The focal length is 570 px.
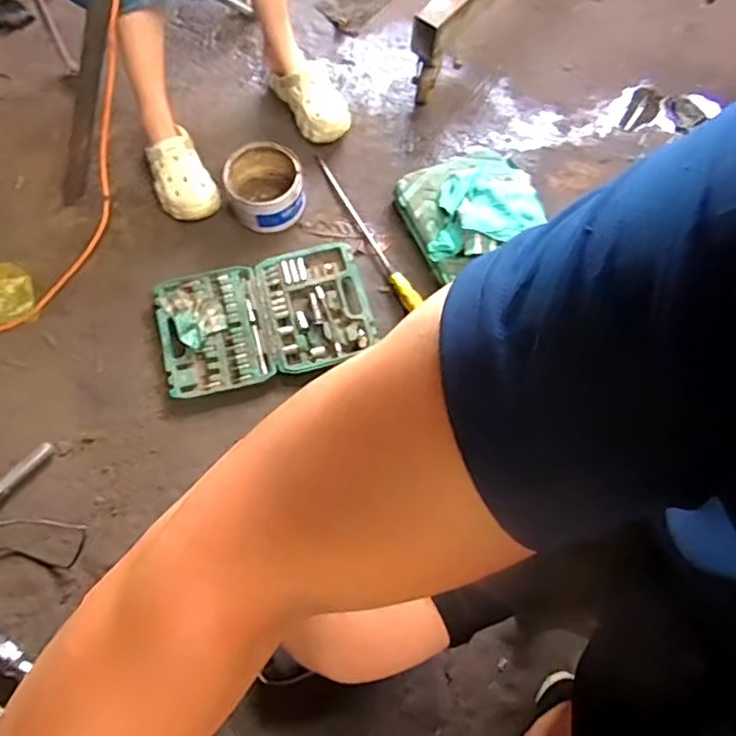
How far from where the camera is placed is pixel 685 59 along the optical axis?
1.42 m

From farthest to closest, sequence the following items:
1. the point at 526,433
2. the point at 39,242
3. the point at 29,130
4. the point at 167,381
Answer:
the point at 29,130, the point at 39,242, the point at 167,381, the point at 526,433

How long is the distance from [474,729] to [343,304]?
28.93 inches

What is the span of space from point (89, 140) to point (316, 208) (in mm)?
473

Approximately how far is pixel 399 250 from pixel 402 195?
0.12 metres

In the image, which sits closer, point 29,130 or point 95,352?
point 95,352

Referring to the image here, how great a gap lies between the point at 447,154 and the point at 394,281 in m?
0.36

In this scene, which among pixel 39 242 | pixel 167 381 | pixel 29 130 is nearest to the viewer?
pixel 167 381

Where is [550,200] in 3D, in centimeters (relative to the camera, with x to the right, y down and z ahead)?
(38.7, -35.5, 124.1)

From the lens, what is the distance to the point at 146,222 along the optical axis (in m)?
1.18

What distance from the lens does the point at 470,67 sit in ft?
4.56

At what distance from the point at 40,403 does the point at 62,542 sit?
26.1 centimetres

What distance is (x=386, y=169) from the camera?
1270 mm

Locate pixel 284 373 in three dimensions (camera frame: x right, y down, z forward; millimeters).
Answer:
(-154, 11, 1058)

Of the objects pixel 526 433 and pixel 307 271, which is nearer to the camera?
pixel 526 433

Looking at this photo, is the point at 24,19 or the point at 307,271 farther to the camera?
the point at 24,19

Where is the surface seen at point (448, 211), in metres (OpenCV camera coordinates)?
(0.159, -0.308, 1.150)

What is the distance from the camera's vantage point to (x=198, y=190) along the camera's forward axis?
1.17m

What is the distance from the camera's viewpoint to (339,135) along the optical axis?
4.149 ft

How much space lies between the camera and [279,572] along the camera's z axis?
0.743ft

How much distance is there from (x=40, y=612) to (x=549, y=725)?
2.583ft

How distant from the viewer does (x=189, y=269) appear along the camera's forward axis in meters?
1.17

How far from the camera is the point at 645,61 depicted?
1.40 meters
